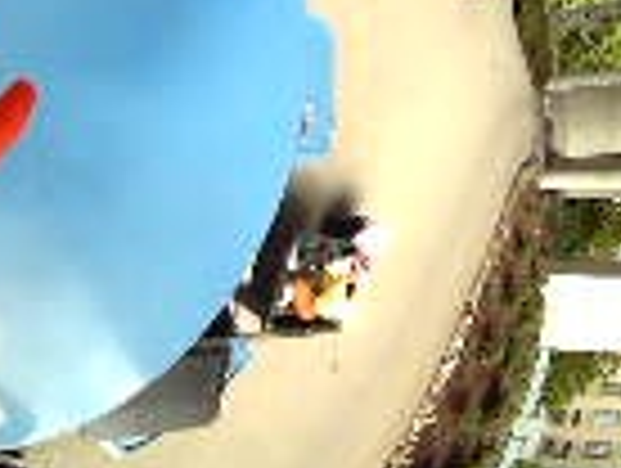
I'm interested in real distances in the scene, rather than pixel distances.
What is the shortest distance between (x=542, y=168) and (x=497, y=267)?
3.830 m

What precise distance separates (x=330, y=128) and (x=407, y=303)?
7.571 feet

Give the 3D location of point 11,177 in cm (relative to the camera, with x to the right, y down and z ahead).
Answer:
(-27.1, -2.4, 24.4)

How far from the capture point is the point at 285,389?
1989mm

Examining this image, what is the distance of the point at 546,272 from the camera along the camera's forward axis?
6197 millimetres

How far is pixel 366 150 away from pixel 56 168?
193.8 cm

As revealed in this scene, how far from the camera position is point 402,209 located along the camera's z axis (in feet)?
8.500

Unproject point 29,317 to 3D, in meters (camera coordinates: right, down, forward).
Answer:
(-0.272, 0.115, 0.292)

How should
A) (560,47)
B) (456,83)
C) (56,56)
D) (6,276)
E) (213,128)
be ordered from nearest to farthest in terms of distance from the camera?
(56,56), (6,276), (213,128), (456,83), (560,47)

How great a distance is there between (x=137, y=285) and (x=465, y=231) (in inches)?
166.14

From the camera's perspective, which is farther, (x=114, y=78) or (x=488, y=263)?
(x=488, y=263)

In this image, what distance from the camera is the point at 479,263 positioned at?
4.906 meters

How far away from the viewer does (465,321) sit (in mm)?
4679

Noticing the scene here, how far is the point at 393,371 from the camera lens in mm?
3173

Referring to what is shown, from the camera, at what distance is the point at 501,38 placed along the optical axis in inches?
184.27

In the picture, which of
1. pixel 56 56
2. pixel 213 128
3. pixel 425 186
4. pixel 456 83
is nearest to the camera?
pixel 56 56

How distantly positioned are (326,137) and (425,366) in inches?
141.73

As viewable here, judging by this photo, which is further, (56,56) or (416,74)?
(416,74)

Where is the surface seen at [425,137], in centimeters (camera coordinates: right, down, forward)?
(97.8, -74.5, 275.0)

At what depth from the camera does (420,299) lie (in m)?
3.268

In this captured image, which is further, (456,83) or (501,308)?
(501,308)

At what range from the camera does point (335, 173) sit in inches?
73.15

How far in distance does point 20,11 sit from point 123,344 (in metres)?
0.377
